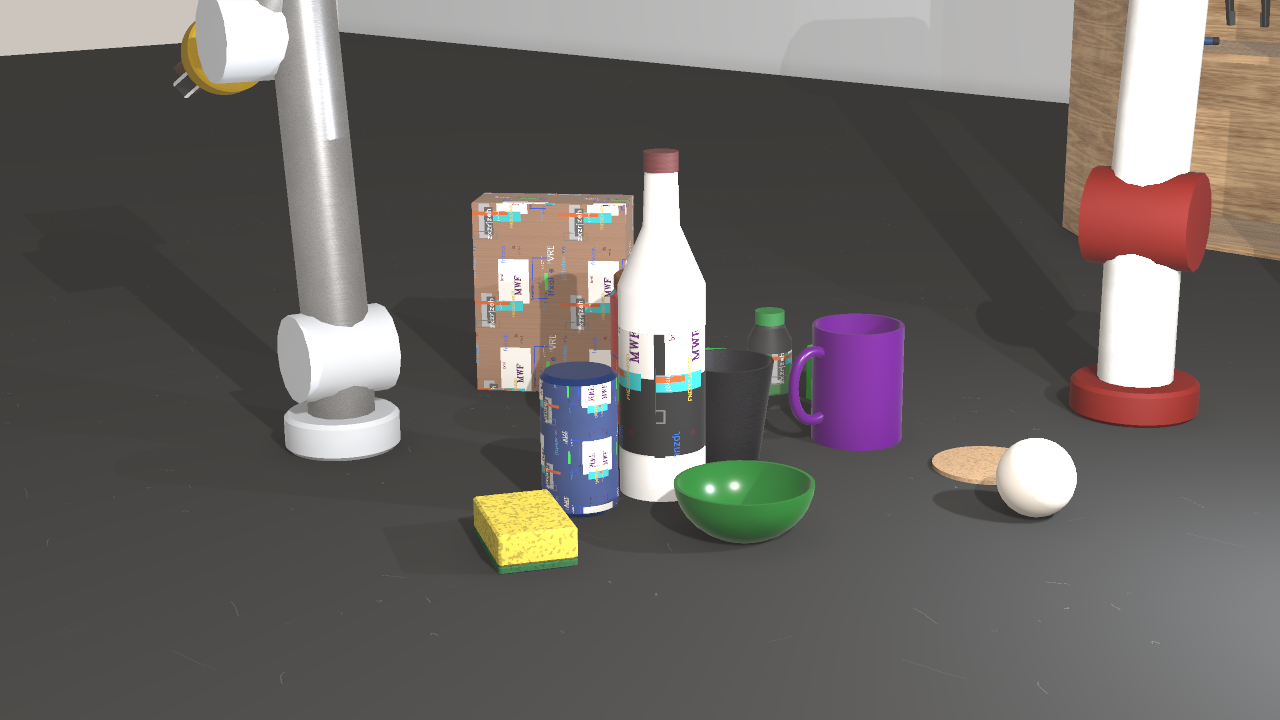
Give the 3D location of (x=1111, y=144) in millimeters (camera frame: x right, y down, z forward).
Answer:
(665, -304, 2550)

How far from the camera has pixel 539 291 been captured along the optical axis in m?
1.887

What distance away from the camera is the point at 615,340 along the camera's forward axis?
5.786ft

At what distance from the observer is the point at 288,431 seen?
1707mm

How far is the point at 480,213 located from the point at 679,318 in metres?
0.410

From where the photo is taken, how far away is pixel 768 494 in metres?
1.532

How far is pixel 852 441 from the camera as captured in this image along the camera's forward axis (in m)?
1.708

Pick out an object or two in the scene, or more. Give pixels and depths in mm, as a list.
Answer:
- sponge (525,531): 1412 mm
- ball (1036,477): 1492 mm

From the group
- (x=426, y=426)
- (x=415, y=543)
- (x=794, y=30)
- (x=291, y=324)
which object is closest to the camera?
(x=415, y=543)

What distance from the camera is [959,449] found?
1.698 meters

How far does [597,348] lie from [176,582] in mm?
613

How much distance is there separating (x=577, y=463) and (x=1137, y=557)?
0.461m

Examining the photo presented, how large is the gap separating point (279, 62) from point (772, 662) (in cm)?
75.7

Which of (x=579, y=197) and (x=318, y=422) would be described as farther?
(x=579, y=197)

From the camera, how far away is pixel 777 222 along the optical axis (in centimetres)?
284.8

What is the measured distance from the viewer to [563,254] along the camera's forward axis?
1.873m

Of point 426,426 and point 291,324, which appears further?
point 426,426

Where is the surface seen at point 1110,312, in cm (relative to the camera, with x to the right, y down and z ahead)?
(46.5, -4.7, 178.7)
